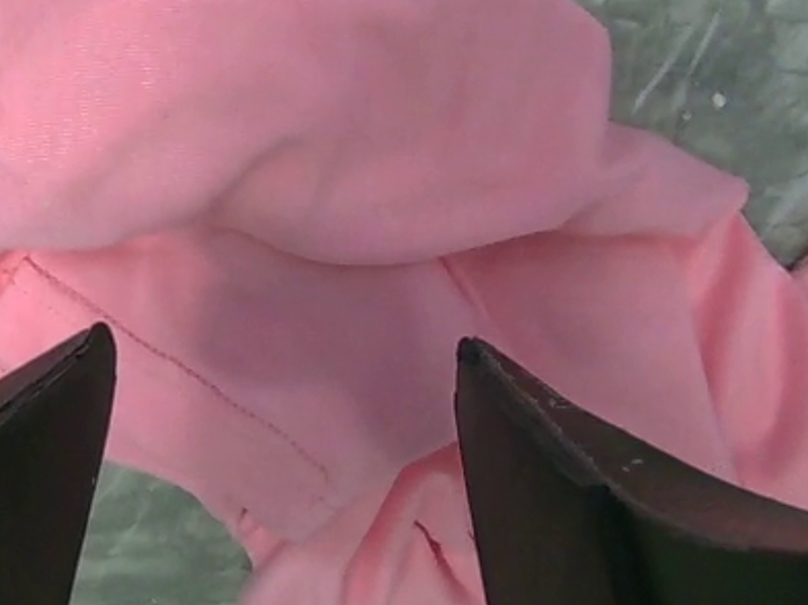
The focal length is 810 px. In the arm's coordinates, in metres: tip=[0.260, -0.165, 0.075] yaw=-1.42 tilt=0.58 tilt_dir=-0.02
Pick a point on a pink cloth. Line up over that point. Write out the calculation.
Pink cloth: pixel (160, 48)
Where the gripper would land: (274, 290)
Offset right in the picture ≈ -0.021 m
Offset up in the picture ≈ 0.054 m
Picture right, in the arm's axes = (cos(yaw), sin(yaw)) = (cos(-1.42), sin(-1.42)) = (0.150, -0.989)
Picture up, in the arm's axes = (-sin(yaw), cos(yaw)) = (0.989, 0.150)
Move = offset right × picture right + offset up × picture up = -0.021 × (0.150, -0.989) + 0.054 × (0.989, 0.150) = (0.050, 0.029) m
New position = tip + move = (0.260, -0.165) + (0.050, 0.029) = (0.310, -0.136) m
Distance to move = √(0.050² + 0.029²) = 0.058 m
Already lined up (within 0.02 m)? 0.058 ≥ 0.02, so no
